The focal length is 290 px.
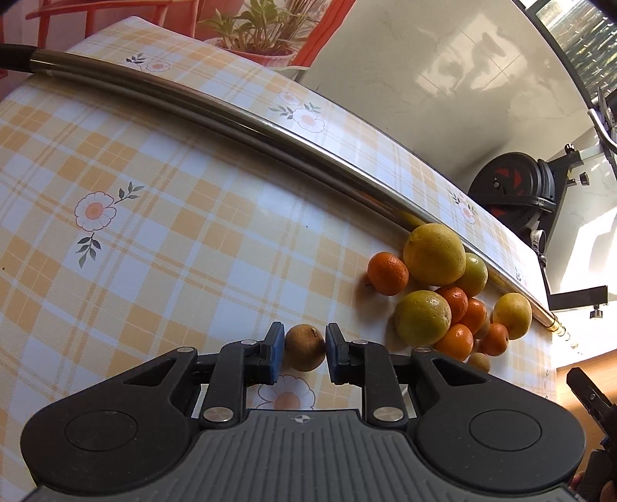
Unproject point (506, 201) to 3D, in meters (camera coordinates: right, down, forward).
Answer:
(0.849, -0.248, 0.967)

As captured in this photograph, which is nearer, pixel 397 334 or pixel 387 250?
pixel 397 334

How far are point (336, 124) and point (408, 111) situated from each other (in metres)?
1.110

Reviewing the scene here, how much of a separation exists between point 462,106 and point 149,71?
4.369 feet

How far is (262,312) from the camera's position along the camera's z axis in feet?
0.590

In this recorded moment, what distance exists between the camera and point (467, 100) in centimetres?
101.2

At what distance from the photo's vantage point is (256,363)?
96mm

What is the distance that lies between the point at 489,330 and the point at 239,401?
292 mm

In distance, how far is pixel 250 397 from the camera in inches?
6.07

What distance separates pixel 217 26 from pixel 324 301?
31.77 inches

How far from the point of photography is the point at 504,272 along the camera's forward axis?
0.993 ft

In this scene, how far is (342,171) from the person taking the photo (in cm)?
23.3

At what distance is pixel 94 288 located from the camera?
13.6 cm

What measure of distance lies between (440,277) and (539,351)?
32.8 centimetres

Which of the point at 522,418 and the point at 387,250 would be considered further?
the point at 387,250

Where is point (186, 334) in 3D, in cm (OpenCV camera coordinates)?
(-6.7, 4.2, 15.3)

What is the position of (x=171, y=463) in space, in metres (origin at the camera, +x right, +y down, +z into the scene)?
(-0.026, 0.039, 0.041)

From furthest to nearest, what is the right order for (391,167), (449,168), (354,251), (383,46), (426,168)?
(449,168) > (383,46) > (426,168) > (391,167) > (354,251)

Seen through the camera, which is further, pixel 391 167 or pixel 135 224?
pixel 391 167

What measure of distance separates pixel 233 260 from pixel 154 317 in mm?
63

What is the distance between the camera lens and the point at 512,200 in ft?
3.072

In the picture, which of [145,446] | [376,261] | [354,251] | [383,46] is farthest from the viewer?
[383,46]

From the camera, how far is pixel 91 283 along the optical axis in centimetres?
13.6
